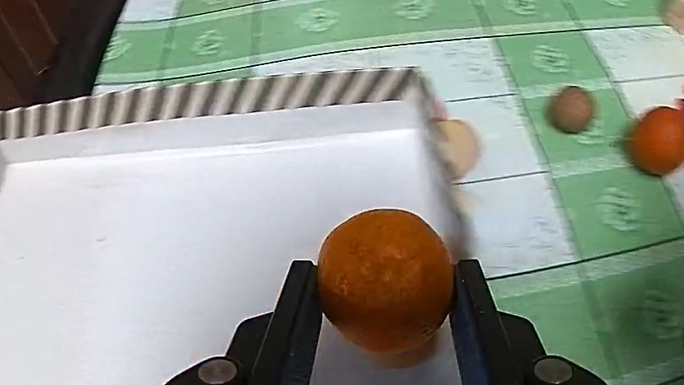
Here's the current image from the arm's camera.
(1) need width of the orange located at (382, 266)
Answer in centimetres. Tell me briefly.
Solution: The orange located at (382, 266) measures 3.0 centimetres across.
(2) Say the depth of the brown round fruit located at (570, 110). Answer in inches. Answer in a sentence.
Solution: Looking through the camera, the brown round fruit located at (570, 110) is about 8.9 inches away.
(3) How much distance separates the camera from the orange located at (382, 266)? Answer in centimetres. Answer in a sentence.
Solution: The orange located at (382, 266) appears at a camera distance of 10.5 centimetres.
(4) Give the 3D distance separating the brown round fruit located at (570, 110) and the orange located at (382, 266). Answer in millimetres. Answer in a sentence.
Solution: The actual distance between the brown round fruit located at (570, 110) and the orange located at (382, 266) is close to 155 millimetres.
